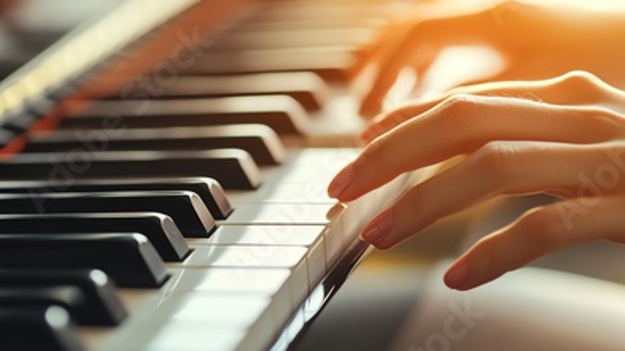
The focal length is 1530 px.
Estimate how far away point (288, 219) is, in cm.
55.1
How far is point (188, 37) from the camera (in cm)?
77.3
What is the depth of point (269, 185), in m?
0.597
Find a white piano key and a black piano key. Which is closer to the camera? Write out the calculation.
White piano key: pixel (264, 261), depth ~ 51.3 cm
Black piano key: pixel (188, 183), depth ~ 56.4 cm
Compare the depths: 51.3 < 56.4
Closer to the camera: white piano key
